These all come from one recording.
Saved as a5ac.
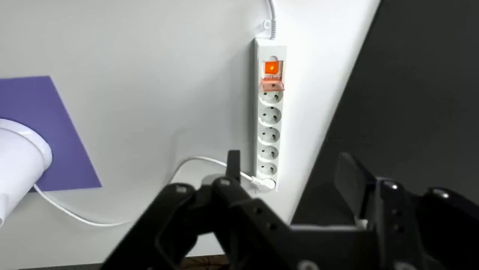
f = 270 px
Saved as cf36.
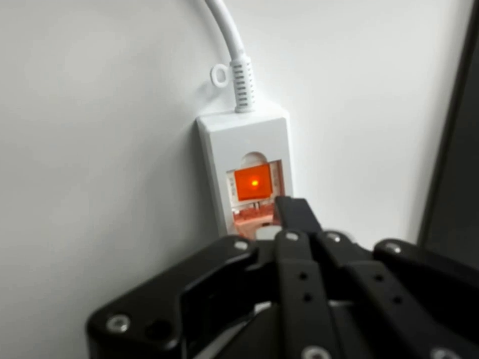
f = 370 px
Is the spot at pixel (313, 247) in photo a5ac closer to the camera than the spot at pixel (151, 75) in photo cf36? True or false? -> true
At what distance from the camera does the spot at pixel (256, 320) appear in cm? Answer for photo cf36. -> 9.1
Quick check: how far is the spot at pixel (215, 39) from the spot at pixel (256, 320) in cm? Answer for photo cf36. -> 17.1
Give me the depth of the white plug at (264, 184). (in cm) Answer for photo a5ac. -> 57.0
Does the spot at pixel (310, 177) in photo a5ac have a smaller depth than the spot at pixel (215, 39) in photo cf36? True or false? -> false
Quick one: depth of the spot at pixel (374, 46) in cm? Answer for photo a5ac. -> 45.3
